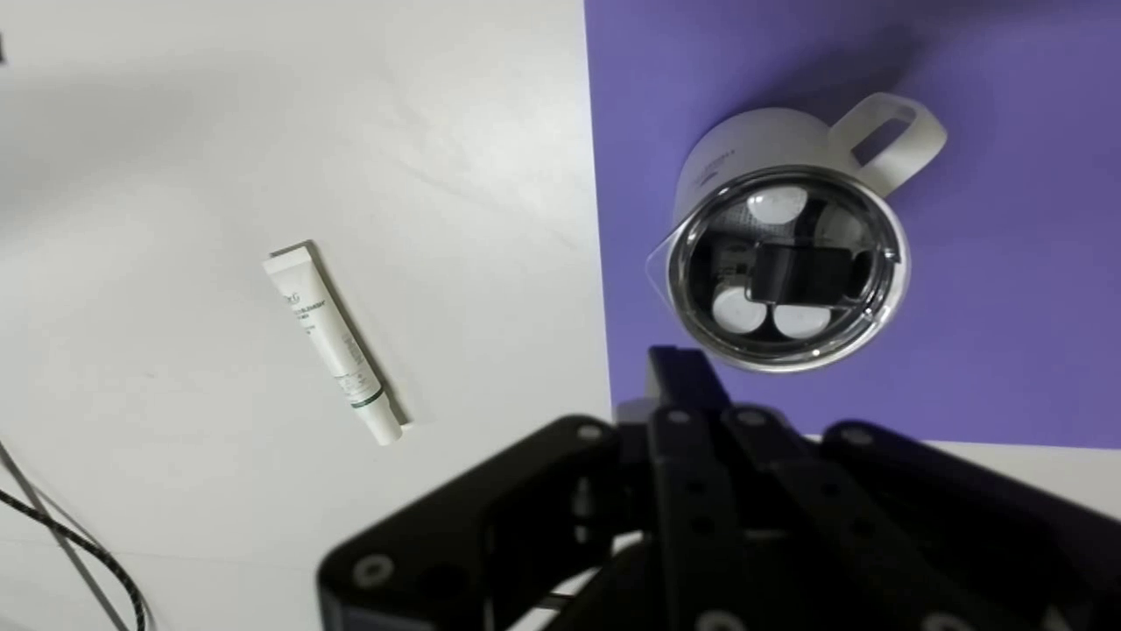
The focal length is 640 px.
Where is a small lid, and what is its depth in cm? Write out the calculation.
Position in the image: (375, 413)
Edge pixels: (370, 402), (392, 442)
Span in the image = √((392 - 370)² + (442 - 402)²) = 46 px
Real span ≈ 3.2 cm
Distance from the camera = focal length × real span / span in the image = 640 × 3.2 / 46 = 44.5 cm
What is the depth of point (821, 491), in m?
0.10
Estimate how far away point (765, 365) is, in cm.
26.2
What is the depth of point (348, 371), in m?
0.41
